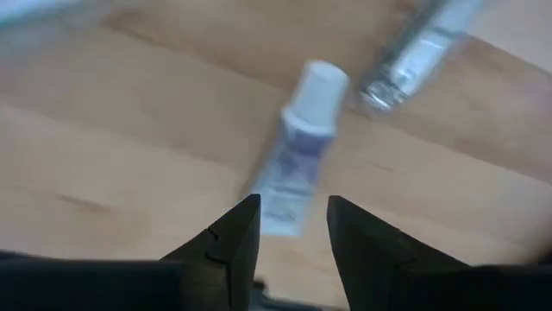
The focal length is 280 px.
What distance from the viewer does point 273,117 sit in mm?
126

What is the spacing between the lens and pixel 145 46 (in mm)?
106

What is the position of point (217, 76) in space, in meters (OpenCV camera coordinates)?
(-0.023, -0.033, 0.114)

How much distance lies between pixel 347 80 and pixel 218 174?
7.5 centimetres

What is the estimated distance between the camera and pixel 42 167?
0.440ft

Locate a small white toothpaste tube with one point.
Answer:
(296,151)

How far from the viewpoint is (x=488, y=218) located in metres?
0.174

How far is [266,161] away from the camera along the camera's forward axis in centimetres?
13.9

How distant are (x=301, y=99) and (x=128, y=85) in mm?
72

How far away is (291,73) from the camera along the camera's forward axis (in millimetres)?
115

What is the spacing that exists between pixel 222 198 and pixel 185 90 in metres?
0.061

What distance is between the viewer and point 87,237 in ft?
0.533

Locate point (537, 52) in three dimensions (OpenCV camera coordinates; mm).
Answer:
(110, -44, 116)

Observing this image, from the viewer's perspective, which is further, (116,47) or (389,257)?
(116,47)

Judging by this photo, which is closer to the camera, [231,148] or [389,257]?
[389,257]

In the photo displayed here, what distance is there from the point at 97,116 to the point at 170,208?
6.0 cm

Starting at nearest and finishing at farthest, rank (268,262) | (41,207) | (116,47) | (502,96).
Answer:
(116,47) → (502,96) → (41,207) → (268,262)

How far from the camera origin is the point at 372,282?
7.0 cm
